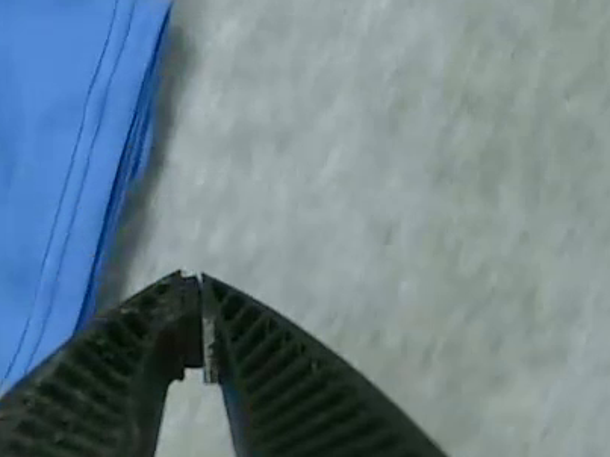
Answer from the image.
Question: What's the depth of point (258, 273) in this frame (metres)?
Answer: Maybe 0.280 m.

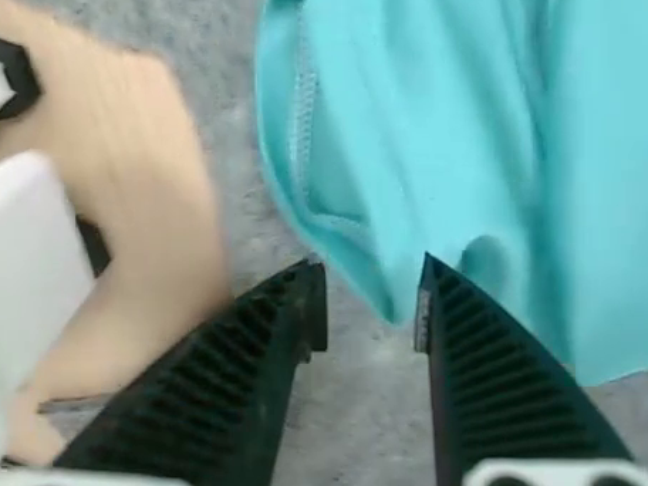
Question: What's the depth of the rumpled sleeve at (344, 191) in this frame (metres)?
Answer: Maybe 0.174 m.

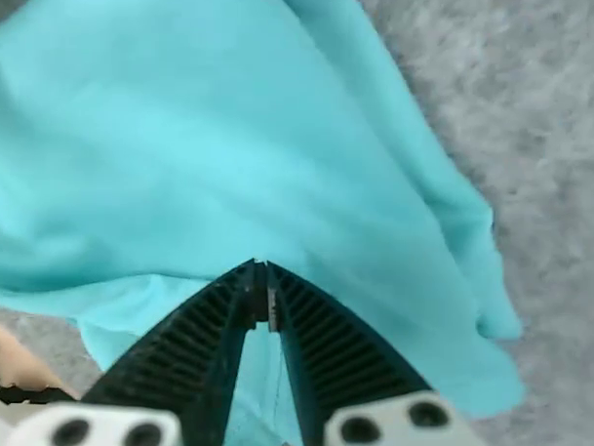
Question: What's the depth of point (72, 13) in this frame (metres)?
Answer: Maybe 0.119 m.

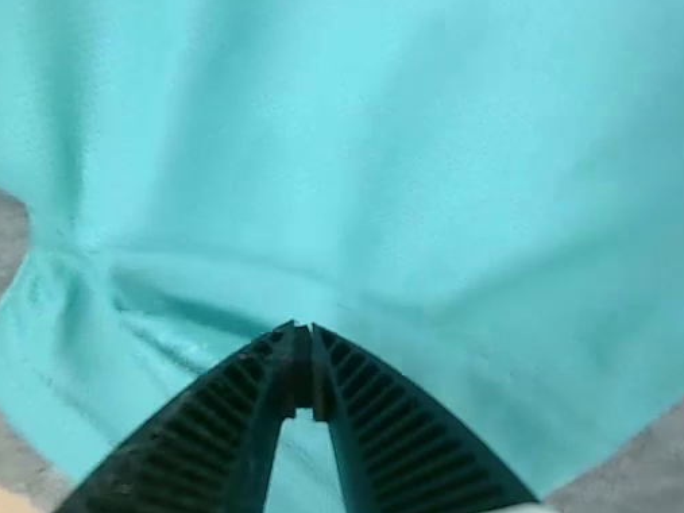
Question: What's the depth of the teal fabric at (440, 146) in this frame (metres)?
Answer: Maybe 0.142 m.

